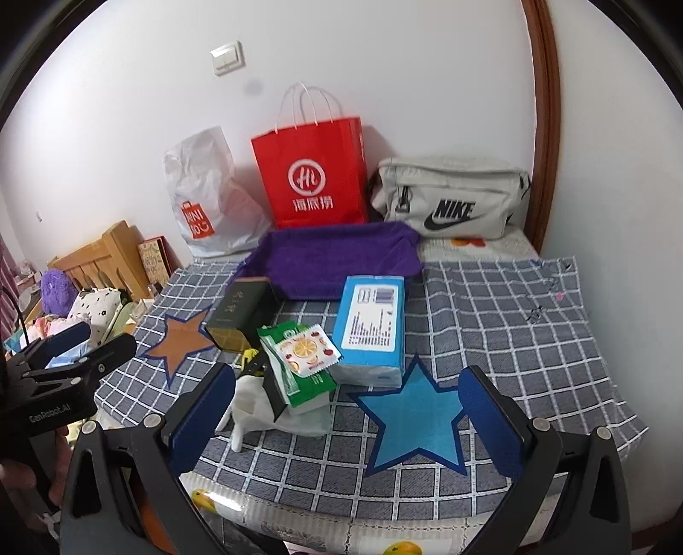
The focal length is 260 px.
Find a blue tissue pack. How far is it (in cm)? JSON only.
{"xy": [368, 334], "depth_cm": 32.1}
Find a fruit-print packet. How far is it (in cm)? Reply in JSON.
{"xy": [309, 351], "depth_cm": 30.6}
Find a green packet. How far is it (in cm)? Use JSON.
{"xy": [299, 390], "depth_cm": 27.2}
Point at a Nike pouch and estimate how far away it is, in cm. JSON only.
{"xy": [444, 195], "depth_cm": 50.6}
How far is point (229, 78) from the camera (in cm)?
47.0
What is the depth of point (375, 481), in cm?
23.0
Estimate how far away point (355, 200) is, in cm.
56.4
